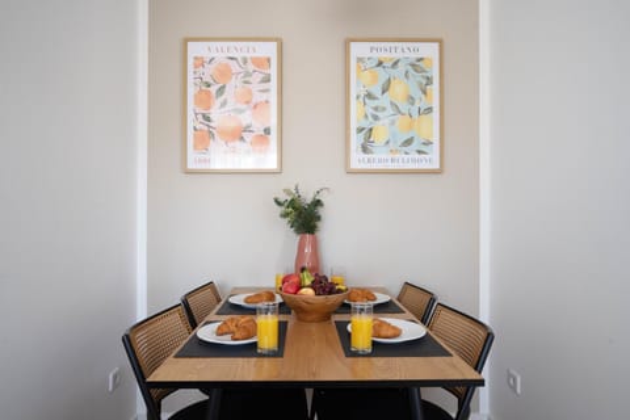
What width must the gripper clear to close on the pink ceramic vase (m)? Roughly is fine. The pink ceramic vase measures 0.1 m across.
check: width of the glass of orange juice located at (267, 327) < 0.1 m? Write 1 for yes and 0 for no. 1
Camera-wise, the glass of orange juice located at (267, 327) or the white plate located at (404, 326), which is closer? Depth-wise, of the glass of orange juice located at (267, 327) and the white plate located at (404, 326), the nearer is the glass of orange juice.
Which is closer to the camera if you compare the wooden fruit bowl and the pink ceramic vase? Of the wooden fruit bowl and the pink ceramic vase, the shallower in depth is the wooden fruit bowl.
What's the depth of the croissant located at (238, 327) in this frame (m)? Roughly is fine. The camera sees the croissant located at (238, 327) at a depth of 1.3 m.
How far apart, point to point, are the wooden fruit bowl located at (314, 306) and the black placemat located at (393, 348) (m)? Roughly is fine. Going straight from the wooden fruit bowl located at (314, 306) to the black placemat located at (393, 348) covers 0.3 m.
